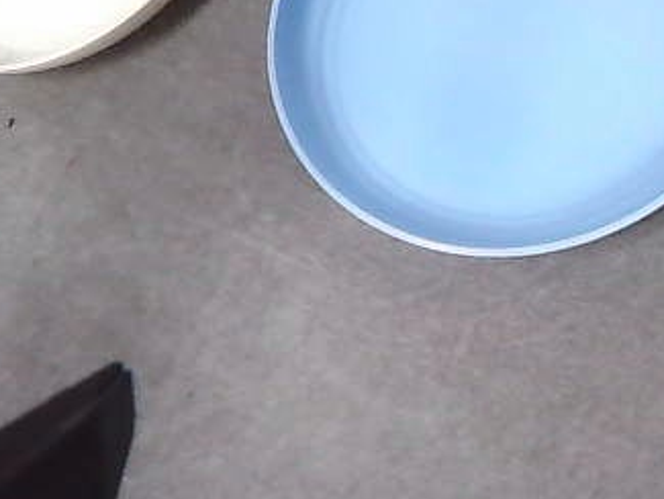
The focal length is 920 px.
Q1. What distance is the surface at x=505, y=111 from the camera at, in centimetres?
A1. 35.9

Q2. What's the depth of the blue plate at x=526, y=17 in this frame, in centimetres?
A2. 36.6

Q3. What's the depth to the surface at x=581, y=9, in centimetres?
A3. 35.9

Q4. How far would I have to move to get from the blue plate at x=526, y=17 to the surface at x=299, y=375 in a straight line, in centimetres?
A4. 17.0

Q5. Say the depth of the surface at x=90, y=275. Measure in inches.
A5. 16.1

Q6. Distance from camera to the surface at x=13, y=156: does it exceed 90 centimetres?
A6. No

